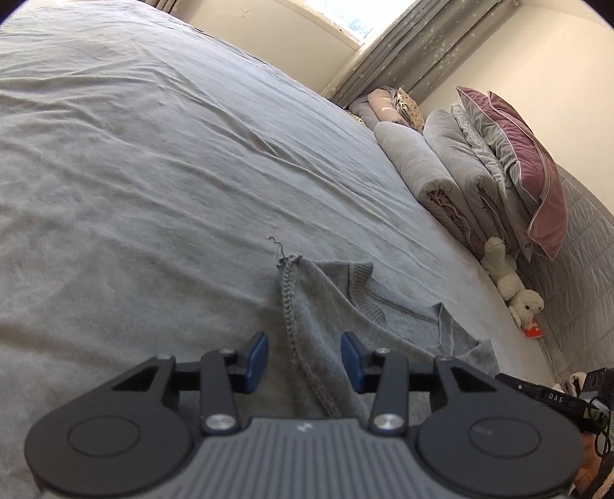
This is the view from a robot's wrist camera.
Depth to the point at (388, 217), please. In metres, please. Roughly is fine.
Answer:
0.47m
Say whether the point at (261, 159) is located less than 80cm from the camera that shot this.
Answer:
Yes
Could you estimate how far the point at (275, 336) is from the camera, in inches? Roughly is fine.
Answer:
6in
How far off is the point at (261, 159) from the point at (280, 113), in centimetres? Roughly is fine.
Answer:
28cm
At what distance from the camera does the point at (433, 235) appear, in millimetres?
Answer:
615mm
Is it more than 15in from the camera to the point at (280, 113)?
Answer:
Yes
